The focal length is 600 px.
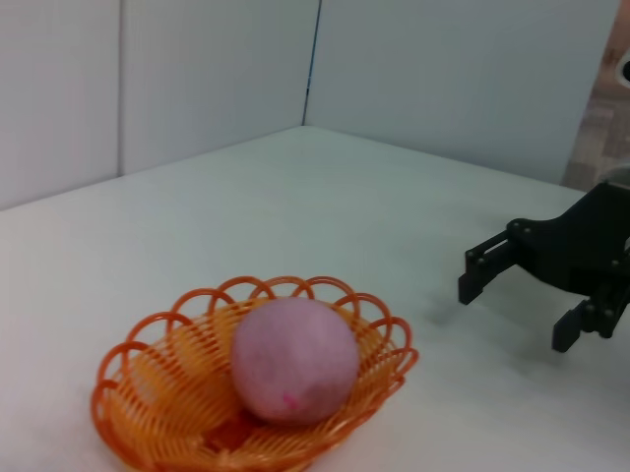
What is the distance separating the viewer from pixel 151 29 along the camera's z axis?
532 millimetres

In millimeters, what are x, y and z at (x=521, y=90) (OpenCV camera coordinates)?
(254, -177, 722)

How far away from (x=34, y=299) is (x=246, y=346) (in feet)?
0.533

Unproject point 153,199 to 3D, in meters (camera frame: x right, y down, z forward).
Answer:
(-0.136, -0.035, 0.527)

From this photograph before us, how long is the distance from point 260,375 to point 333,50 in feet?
2.006

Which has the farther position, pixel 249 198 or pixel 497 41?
pixel 497 41

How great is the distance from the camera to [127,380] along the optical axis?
26.1 centimetres

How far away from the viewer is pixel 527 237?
0.365m

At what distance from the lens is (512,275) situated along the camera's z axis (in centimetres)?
48.1

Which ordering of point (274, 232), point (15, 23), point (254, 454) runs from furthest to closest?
point (274, 232), point (15, 23), point (254, 454)

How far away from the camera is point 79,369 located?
307 mm

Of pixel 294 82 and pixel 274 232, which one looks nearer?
pixel 274 232

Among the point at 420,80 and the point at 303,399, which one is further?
the point at 420,80

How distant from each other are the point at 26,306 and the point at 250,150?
38.8cm

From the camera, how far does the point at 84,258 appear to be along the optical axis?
41.4 cm

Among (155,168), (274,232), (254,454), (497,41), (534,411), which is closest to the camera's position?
(254,454)

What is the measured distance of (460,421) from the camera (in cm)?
30.9

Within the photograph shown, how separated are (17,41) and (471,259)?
347 millimetres

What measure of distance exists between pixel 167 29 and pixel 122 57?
0.059 meters

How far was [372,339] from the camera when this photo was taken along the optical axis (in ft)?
1.043

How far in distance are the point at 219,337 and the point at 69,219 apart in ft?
0.714

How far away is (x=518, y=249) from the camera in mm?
374

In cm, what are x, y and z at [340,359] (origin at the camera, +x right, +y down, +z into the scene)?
(1.4, 5.4, 26.7)
